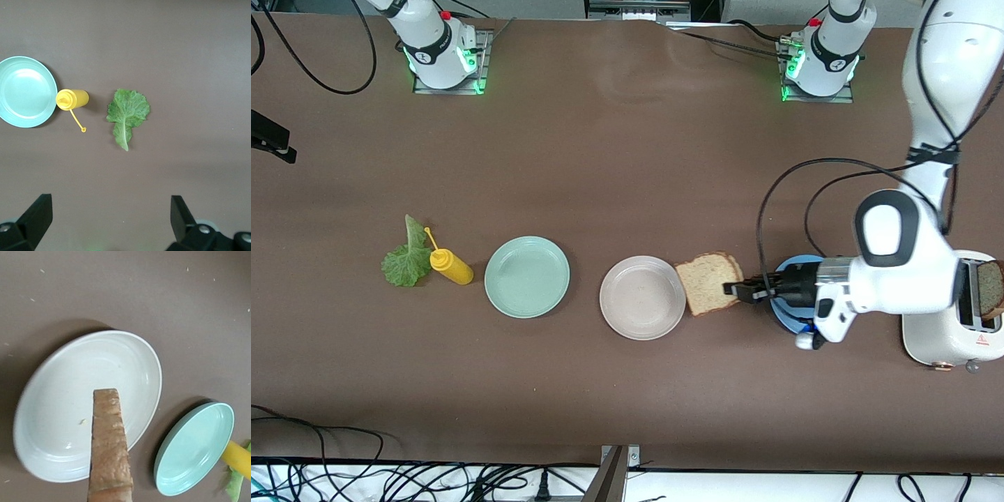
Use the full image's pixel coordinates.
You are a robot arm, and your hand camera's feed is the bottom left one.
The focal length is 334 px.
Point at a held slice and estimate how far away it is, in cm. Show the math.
Location: (111, 485)
Endpoints: (87, 496), (131, 496)
Size in the image = 131 - 87 = 44 px
Actual size ~ 1.7 cm
Distance from the camera = focal length * actual size / size in the image = 334 * 1.7 / 44 = 12.9 cm
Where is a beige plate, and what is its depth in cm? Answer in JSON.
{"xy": [61, 407], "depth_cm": 37.2}
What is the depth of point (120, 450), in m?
0.150
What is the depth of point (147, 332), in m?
0.411
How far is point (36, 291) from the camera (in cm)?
29.8
